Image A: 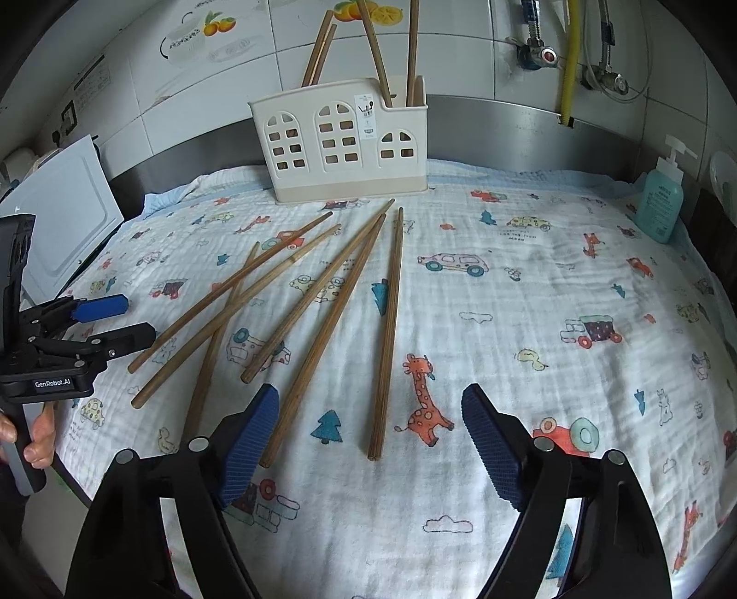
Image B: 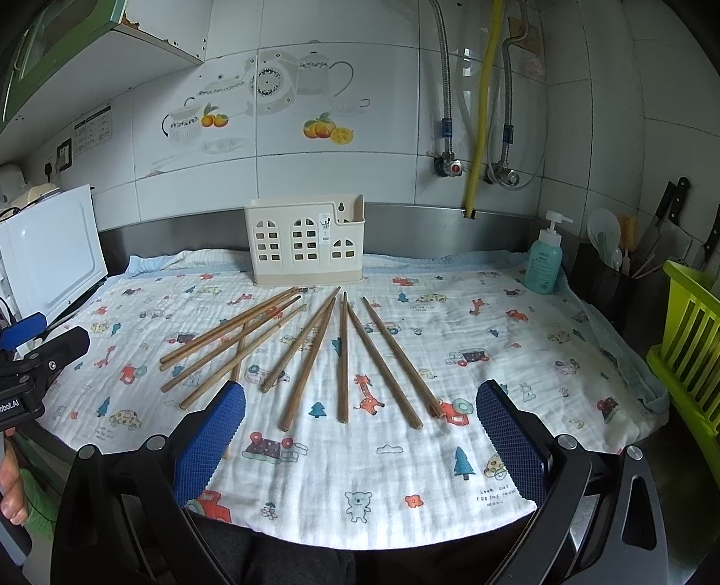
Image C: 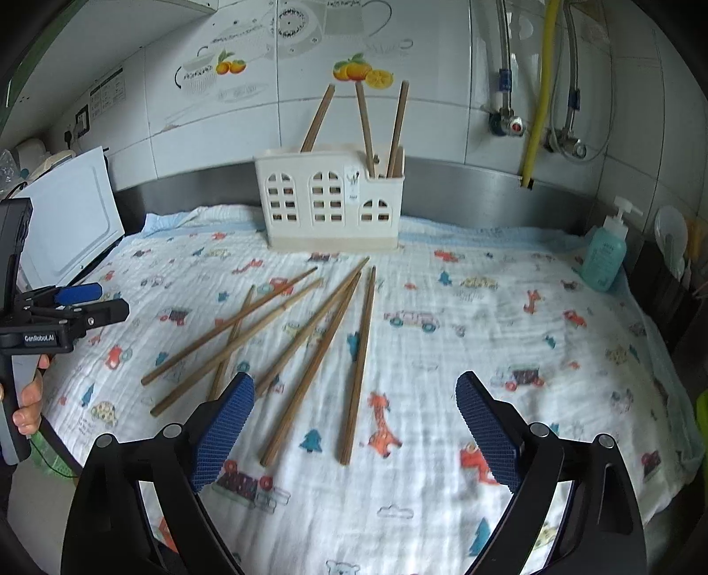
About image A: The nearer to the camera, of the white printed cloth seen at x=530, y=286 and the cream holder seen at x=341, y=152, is the white printed cloth.
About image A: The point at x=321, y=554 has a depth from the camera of 3.6 in.
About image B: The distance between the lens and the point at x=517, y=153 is 20.7 in.
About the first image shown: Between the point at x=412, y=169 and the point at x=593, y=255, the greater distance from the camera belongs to the point at x=412, y=169.
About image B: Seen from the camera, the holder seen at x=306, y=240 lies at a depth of 17.4 in.
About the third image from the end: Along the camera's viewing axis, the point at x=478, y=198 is 11.5 in out.
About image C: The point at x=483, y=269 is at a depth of 13.6 in.
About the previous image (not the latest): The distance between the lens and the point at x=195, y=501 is 5.8 in.
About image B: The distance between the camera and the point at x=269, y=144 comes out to 19.8 in.
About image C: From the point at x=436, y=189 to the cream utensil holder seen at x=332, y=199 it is 8.1 in.
